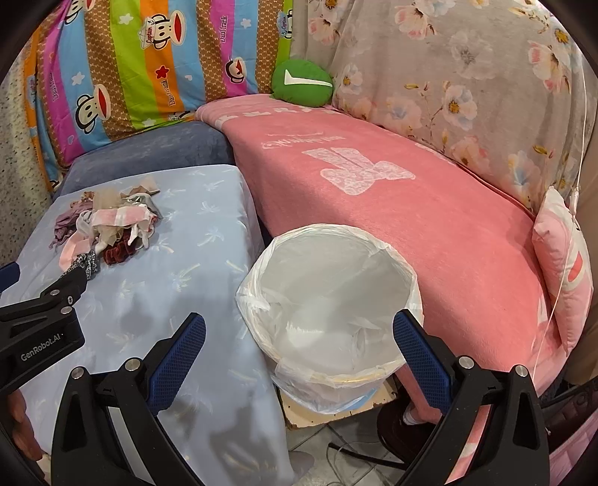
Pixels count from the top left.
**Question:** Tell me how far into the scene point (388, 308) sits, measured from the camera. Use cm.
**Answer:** 37.3 cm

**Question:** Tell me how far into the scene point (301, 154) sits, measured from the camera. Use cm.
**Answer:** 54.3 cm

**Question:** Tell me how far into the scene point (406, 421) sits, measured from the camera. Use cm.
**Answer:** 37.4 cm

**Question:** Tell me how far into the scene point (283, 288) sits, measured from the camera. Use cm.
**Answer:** 43.1 cm

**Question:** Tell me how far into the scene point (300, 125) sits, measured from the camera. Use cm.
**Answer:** 75.4 cm

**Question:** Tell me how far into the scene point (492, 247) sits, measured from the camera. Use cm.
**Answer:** 38.0 cm

